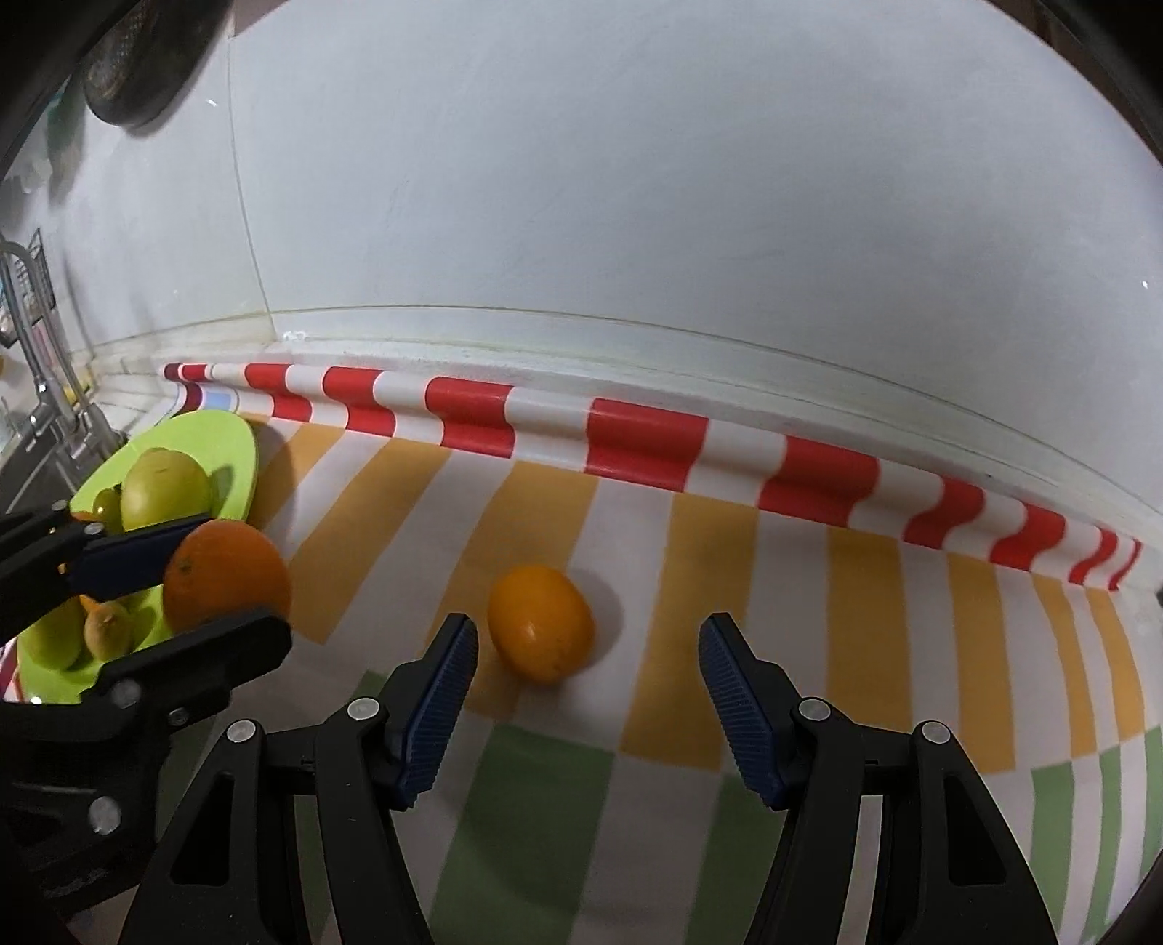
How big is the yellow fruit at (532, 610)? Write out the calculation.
True span ≈ 3.4 cm
Edges: (510, 571), (569, 674)
Apparent span = √((569 − 510)² + (674 − 571)²) = 119 px
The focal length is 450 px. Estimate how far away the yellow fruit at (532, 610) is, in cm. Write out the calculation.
Distance from the camera = focal length × true span / apparent span = 450 × 3.4 / 119 = 12.9 cm
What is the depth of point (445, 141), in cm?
12.4
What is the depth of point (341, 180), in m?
0.14
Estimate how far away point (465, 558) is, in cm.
16.2
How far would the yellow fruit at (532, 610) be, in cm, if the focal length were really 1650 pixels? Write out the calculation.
Distance from the camera = focal length × true span / apparent span = 1650 × 3.4 / 119 = 47.1 cm
